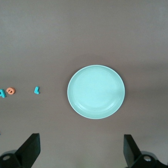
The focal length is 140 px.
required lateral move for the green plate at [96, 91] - Right
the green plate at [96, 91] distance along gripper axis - 35.3 cm
